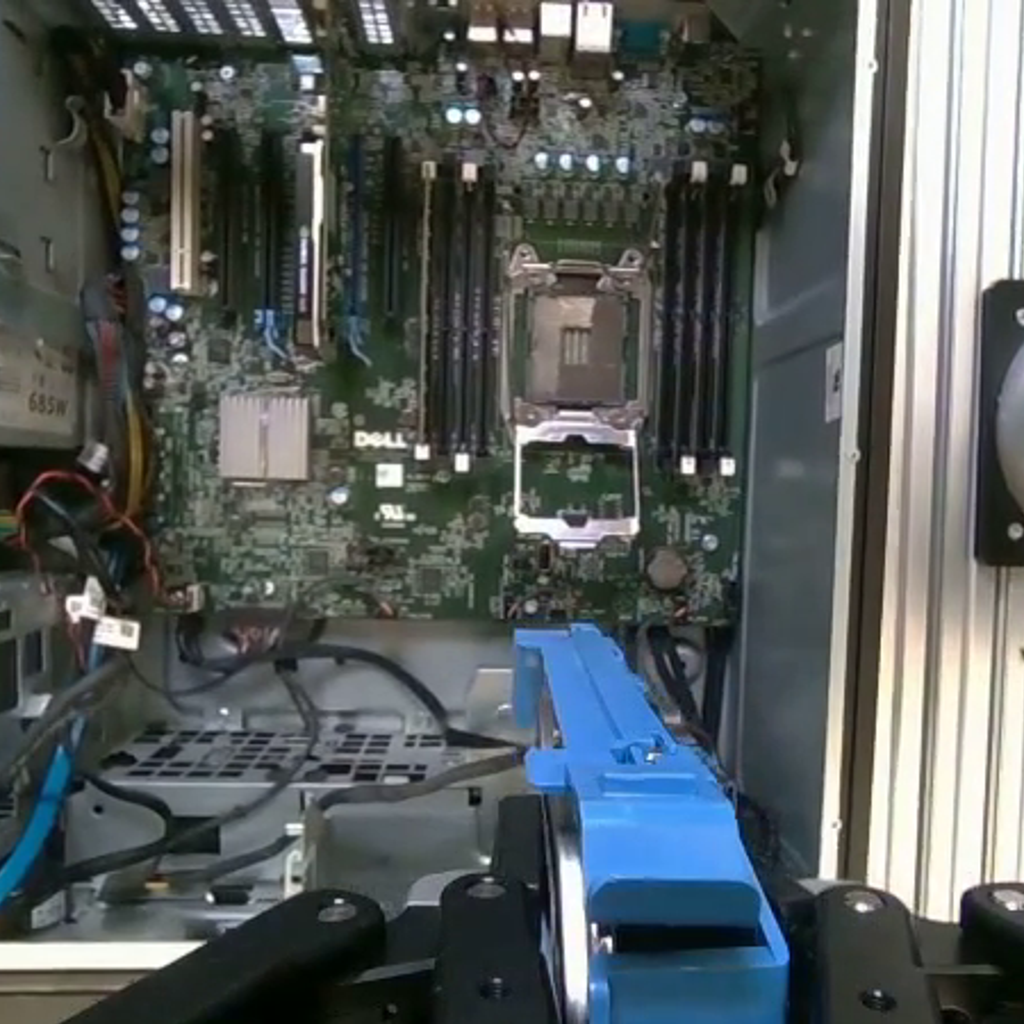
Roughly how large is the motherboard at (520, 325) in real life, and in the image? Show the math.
Actual size ~ 30.7 cm
Endpoints: (149, 317), (749, 331)
Apparent size = sqrt((749 - 149)**2 + (331 - 317)**2) = 600 px
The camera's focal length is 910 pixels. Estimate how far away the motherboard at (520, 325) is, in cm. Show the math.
Depth = focal length * actual size / apparent size = 910 * 30.7 / 600 = 46.6 cm
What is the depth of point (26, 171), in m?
0.372
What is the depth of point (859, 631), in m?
0.336
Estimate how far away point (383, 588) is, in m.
0.475
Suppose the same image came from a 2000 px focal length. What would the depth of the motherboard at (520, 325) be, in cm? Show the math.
Depth = focal length * actual size / apparent size = 2000 * 30.7 / 600 = 102.3 cm
